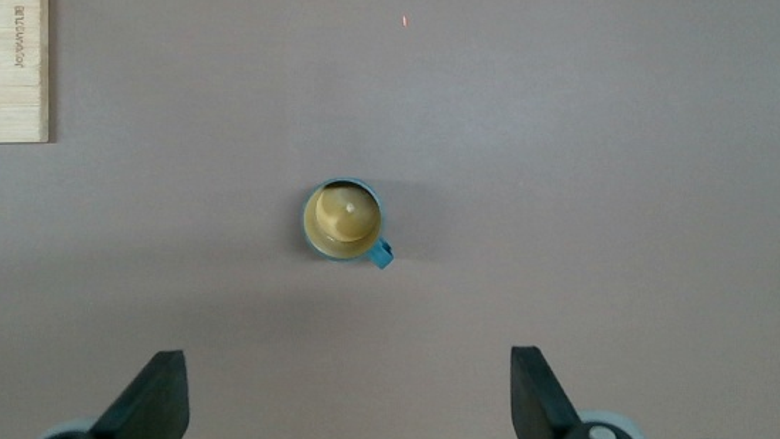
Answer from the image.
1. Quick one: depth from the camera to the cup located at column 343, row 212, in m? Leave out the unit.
0.620
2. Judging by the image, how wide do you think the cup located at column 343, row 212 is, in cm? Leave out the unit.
9.0
